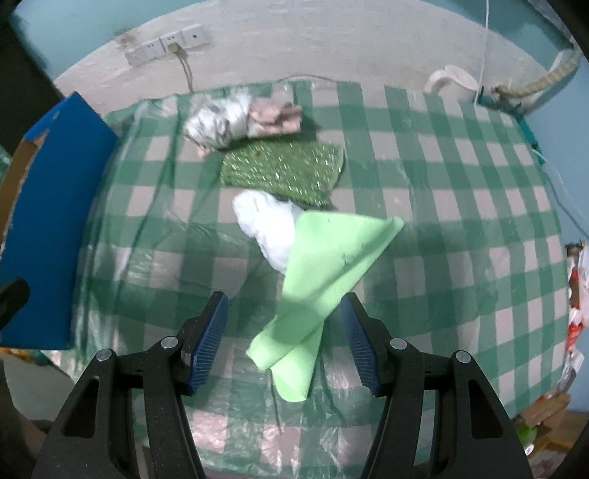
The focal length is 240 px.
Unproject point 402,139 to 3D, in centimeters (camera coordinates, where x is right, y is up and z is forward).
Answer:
(12.1, 11.0, 22.5)

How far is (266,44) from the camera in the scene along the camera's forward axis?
1.832ft

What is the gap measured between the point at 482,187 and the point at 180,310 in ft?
1.12

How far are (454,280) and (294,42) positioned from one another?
2.516ft

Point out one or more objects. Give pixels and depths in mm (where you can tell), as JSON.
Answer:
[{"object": "light green cloth", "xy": [324, 274], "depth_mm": 158}, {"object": "box", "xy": [53, 205]}, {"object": "white kettle", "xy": [451, 79], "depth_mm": 428}, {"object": "pink cloth", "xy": [274, 118], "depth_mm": 186}, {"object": "checked tablecloth", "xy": [465, 205], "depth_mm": 203}]

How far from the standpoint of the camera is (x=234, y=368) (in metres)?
0.16

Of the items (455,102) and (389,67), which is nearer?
(455,102)

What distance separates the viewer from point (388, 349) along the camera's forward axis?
0.237ft

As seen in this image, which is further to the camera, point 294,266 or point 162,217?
point 162,217

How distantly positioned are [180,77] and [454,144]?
2.963 ft

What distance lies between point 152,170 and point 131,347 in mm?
184

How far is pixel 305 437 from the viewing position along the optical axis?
5.18 inches

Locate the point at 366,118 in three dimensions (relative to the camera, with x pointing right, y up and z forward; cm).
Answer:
(8.1, 13.4, 22.9)

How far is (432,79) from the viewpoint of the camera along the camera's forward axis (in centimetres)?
45.7

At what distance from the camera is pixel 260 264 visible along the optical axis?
195 millimetres

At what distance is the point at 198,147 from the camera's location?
0.746ft

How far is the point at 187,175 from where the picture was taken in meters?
0.22

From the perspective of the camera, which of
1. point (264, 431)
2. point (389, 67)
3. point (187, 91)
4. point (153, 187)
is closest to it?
point (264, 431)
